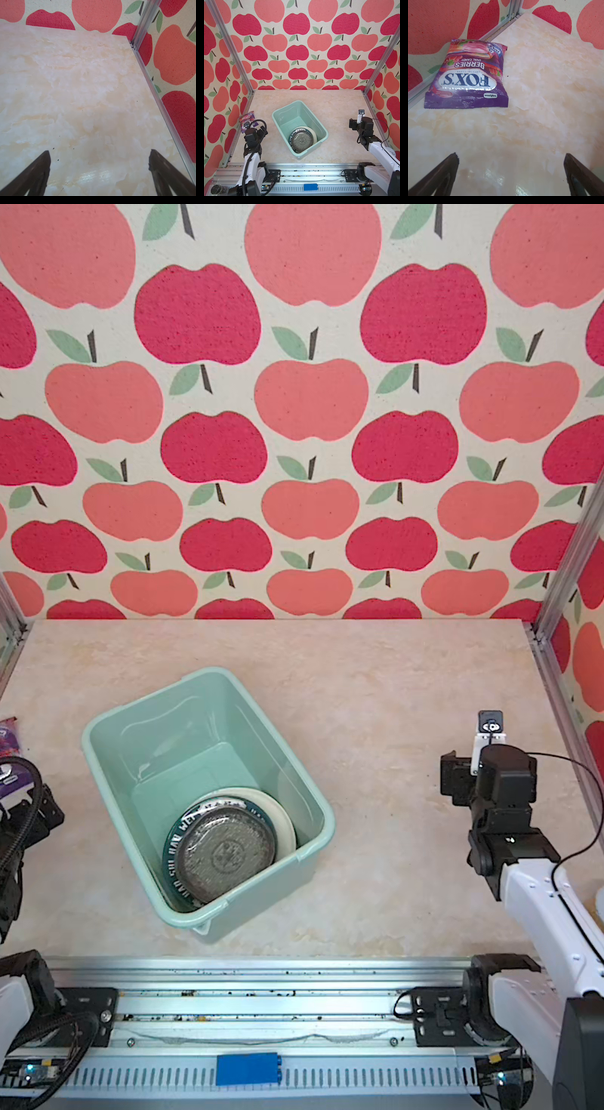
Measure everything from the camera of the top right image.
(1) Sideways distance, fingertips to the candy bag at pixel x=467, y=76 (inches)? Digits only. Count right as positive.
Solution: -2.8
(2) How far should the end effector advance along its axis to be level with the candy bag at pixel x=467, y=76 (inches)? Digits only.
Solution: 4.6
